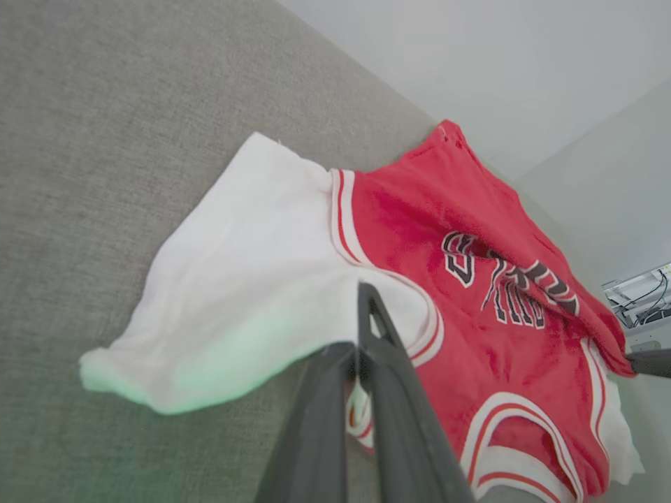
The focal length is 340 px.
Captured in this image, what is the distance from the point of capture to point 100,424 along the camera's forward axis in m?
0.12

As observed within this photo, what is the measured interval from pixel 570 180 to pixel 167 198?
95.9 centimetres

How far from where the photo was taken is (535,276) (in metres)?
0.28

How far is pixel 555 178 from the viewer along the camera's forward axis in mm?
815

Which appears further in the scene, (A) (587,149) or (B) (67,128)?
(A) (587,149)

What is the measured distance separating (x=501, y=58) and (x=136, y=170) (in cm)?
59.9

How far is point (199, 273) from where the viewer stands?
13.9 cm

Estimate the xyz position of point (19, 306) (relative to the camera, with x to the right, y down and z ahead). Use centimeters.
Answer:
(-10.0, 1.7, 11.4)

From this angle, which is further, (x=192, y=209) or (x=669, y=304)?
(x=669, y=304)

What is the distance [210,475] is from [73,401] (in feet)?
0.17

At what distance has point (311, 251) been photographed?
0.17 m

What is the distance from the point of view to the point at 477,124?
0.66m

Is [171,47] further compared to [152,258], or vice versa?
[171,47]

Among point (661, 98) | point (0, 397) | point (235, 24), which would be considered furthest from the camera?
point (661, 98)

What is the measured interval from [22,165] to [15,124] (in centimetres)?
1.9

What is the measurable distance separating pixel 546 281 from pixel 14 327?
1.075ft

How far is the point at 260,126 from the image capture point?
7.95 inches

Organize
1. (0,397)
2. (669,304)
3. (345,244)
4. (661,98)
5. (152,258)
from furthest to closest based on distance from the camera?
(669,304) → (661,98) → (345,244) → (152,258) → (0,397)

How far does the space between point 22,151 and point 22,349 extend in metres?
0.07

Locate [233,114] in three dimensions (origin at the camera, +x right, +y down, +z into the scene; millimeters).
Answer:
(-57, -77, 195)

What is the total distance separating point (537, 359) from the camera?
0.27 m

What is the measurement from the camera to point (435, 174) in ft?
0.88

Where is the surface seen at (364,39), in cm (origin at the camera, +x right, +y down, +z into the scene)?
(4.3, -31.7, 50.5)
